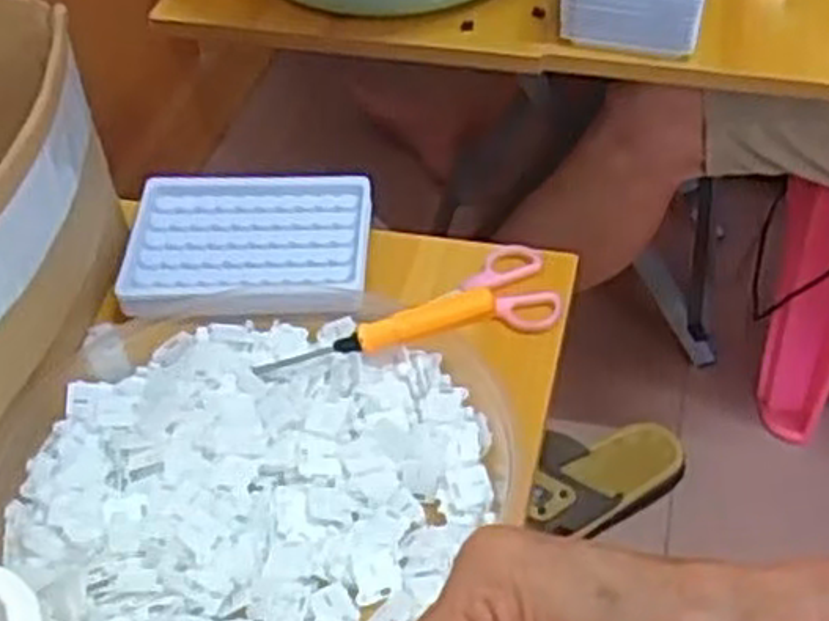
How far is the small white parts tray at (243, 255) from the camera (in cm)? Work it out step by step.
Edge pixels: (126, 247), (369, 247)
True span: about 13.8 cm
Apparent span = 369 - 126 = 243 px
Focal length: about 1080 px
Distance = focal length * true span / apparent span = 1080 * 13.8 / 243 = 61.3 cm
